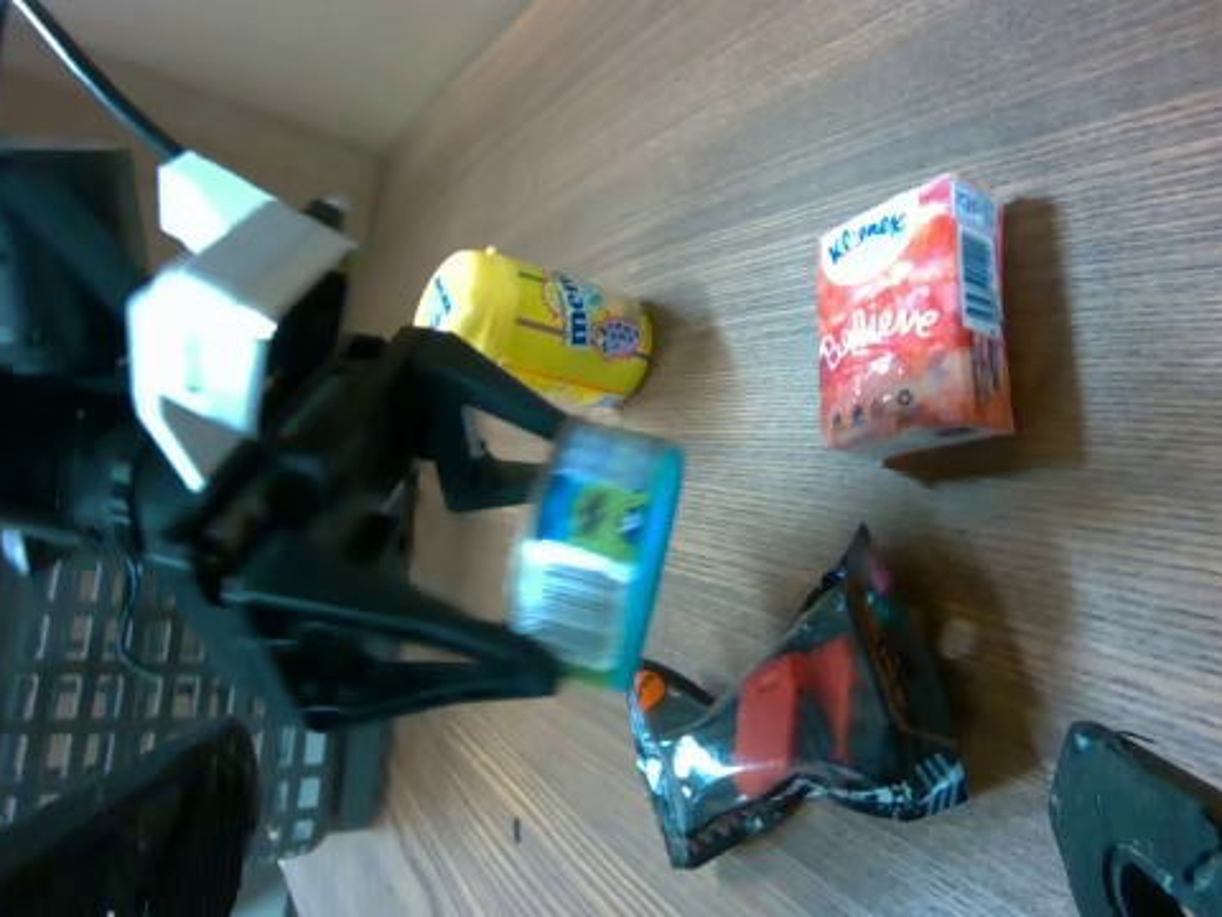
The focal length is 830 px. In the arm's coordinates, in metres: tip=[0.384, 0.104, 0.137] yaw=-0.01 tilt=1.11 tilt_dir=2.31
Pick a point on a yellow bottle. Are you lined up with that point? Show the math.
Yellow bottle: pixel (566, 334)
Going straight down, the gripper lands at: (1205, 735)
Error right in the image ≈ -0.213 m
Error up in the image ≈ 0.160 m
Image right, in the arm's axes = (cos(yaw), sin(yaw)) = (cos(-0.01), sin(-0.01)) = (1.000, -0.010)
Image up, in the arm's axes = (-sin(yaw), cos(yaw)) = (0.010, 1.000)
Move = error right × image right + error up × image up = -0.213 × (1.000, -0.010) + 0.160 × (0.010, 1.000) = (-0.211, 0.162) m
New position = tip + move = (0.384, 0.104) + (-0.211, 0.162) = (0.173, 0.266) m
Length of the move = √((-0.211)² + 0.162²) = 0.266 m
Lined up (within 0.02 m)? 0.266 ≥ 0.02, so no
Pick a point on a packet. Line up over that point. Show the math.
Packet: pixel (831, 727)
Going straight down, the gripper lands at: (1205, 735)
Error right in the image ≈ -0.097 m
Error up in the image ≈ -0.001 m
Image right, in the arm's axes = (cos(yaw), sin(yaw)) = (cos(-0.01), sin(-0.01)) = (1.000, -0.010)
Image up, in the arm's axes = (-sin(yaw), cos(yaw)) = (0.010, 1.000)
Move = error right × image right + error up × image up = -0.097 × (1.000, -0.010) + (-0.001) × (0.010, 1.000) = (-0.097, 0.000) m
New position = tip + move = (0.384, 0.104) + (-0.097, 0.000) = (0.287, 0.104) m
Length of the move = √((-0.097)² + 0.000²) = 0.097 m
Lined up before moving (within 0.02 m)? 0.097 ≥ 0.02, so no
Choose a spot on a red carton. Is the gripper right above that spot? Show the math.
Red carton: pixel (910, 304)
Going straight down, the gripper lands at: (1205, 735)
Error right in the image ≈ -0.045 m
Error up in the image ≈ 0.112 m
Image right, in the arm's axes = (cos(yaw), sin(yaw)) = (cos(-0.01), sin(-0.01)) = (1.000, -0.010)
Image up, in the arm's axes = (-sin(yaw), cos(yaw)) = (0.010, 1.000)
Move = error right × image right + error up × image up = -0.045 × (1.000, -0.010) + 0.112 × (0.010, 1.000) = (-0.044, 0.112) m
New position = tip + move = (0.384, 0.104) + (-0.044, 0.112) = (0.340, 0.216) m
Length of the move = √((-0.044)² + 0.112²) = 0.120 m
Lined up (within 0.02 m)? 0.120 ≥ 0.02, so no
